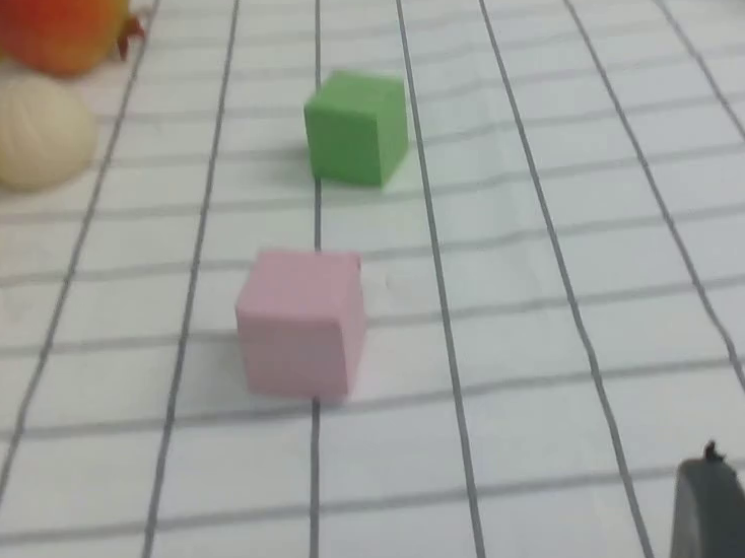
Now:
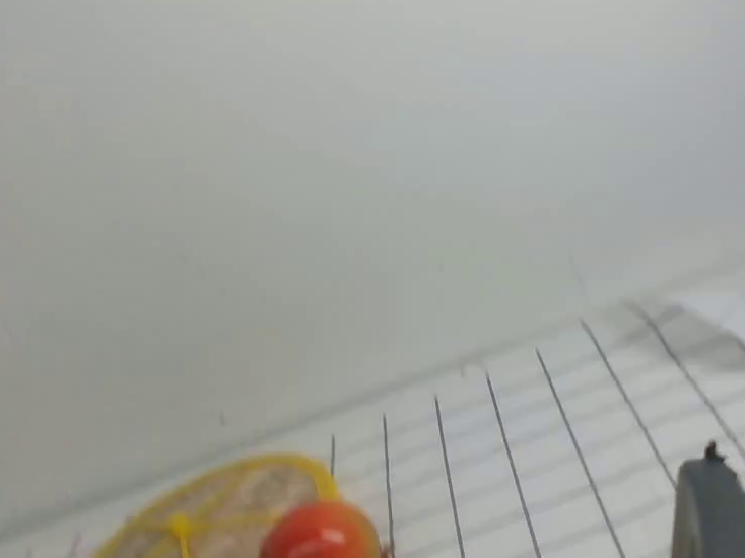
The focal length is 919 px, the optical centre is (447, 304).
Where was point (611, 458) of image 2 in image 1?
[431, 15]
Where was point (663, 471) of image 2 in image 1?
[483, 36]
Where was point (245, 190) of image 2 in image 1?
out of view
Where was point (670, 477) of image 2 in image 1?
[489, 41]
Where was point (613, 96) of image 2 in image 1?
out of view
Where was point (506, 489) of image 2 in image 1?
[303, 16]
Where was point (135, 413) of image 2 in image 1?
out of view
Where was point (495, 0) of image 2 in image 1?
out of view
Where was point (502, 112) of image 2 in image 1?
out of view
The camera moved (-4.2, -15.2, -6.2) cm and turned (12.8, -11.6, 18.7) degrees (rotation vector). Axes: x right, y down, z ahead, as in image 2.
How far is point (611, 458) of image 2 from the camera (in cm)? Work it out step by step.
Same point in image 1: (431, 15)
Lens distortion: small
Without the rotation = (431, 15) rotated by (-12.8, 11.6, -18.7) degrees = (556, 215)
Parallax in y = 215 - 458 = -243 px
Pixels from centre = 215 - 304 = -89 px
Depth = (focal length · move down - pixels from centre · move ahead) / parallax = (919 · (-15.2) - (-89) · (-6.2)) / (-243) = (-13968.8 - 551.8) / (-243) = -14520.6 / (-243) = 59.8 cm
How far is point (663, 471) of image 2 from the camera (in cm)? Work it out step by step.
Same point in image 1: (483, 36)
Lens distortion: small
Without the rotation = (483, 36) rotated by (-12.8, 11.6, -18.7) degrees = (611, 215)
Parallax in y = 215 - 471 = -256 px
Pixels from centre = 215 - 304 = -89 px
Depth = (focal length · move down - pixels from centre · move ahead) / parallax = (919 · (-15.2) - (-89) · (-6.2)) / (-256) = (-13968.8 - 551.8) / (-256) = -14520.6 / (-256) = 56.7 cm
